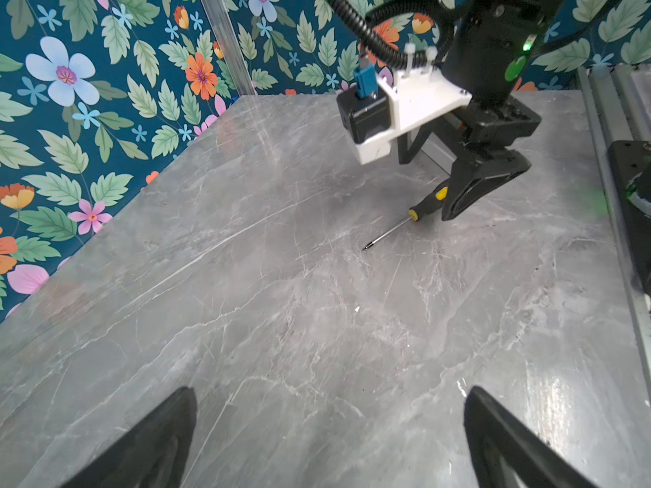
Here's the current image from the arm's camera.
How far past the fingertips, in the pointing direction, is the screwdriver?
about 0.264 m

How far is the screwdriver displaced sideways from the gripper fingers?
right by 0.125 m

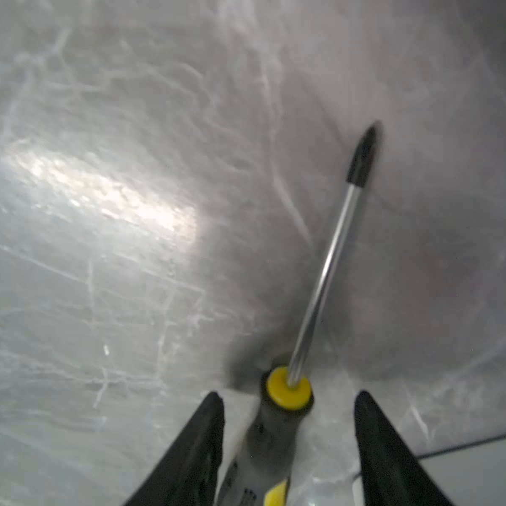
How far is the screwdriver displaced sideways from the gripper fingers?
left by 0.007 m

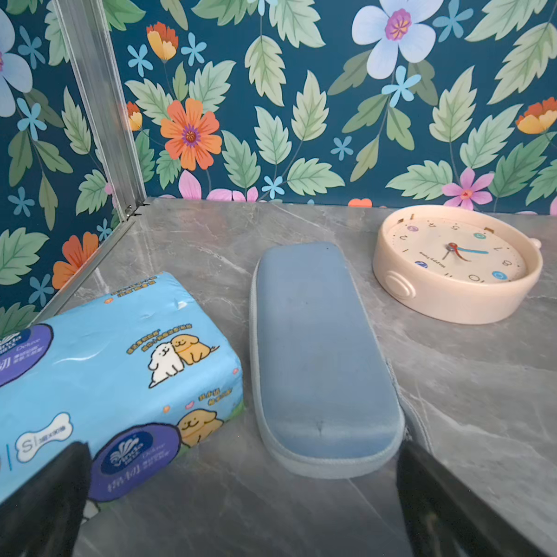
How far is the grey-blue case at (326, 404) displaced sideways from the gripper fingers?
right by 0.044 m

